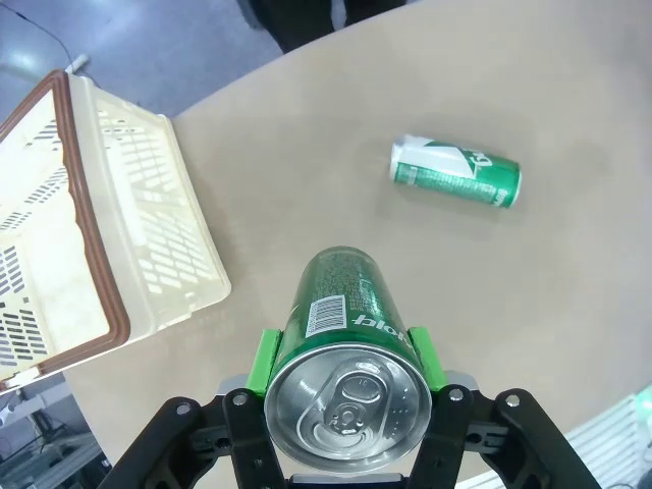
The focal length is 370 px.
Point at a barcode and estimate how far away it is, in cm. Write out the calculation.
Location: (327, 316)
Edges: (308, 319), (344, 310)
Size in pixels = sqrt((344 - 308)^2 + (319 - 310)^2) = 37 px
Real size: about 1.3 cm
Distance = focal length * real size / size in pixels = 370 * 1.3 / 37 = 13.0 cm
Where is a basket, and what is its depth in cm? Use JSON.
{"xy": [109, 259], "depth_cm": 23.9}
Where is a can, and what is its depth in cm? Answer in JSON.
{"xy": [426, 163], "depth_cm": 34.9}
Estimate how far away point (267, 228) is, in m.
0.423
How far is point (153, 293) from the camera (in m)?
0.282
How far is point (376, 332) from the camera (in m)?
0.108
